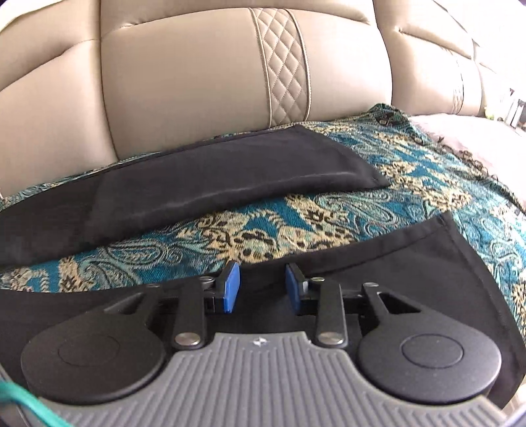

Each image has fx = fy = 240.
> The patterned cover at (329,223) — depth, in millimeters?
205
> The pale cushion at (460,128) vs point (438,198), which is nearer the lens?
point (438,198)
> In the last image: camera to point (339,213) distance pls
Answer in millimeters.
214
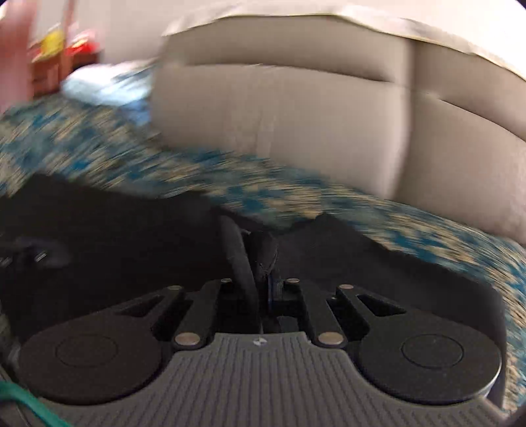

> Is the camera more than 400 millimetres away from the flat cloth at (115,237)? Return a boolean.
false
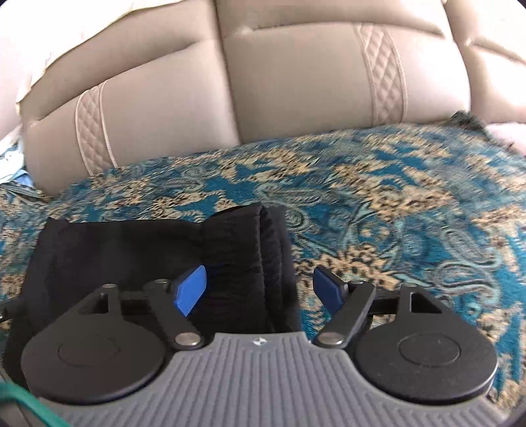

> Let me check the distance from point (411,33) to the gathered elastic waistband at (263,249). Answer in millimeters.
634
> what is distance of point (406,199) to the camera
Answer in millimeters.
218
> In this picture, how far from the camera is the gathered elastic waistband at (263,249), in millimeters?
143
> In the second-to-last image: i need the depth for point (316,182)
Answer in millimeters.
447
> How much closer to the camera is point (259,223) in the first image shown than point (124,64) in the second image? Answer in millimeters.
490
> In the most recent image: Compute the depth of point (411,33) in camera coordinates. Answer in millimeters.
396
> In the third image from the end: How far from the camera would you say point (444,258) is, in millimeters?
168
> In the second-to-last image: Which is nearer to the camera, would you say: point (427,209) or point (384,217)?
point (384,217)
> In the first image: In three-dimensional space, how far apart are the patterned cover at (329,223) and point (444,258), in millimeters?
114
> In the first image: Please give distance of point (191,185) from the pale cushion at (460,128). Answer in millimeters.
695
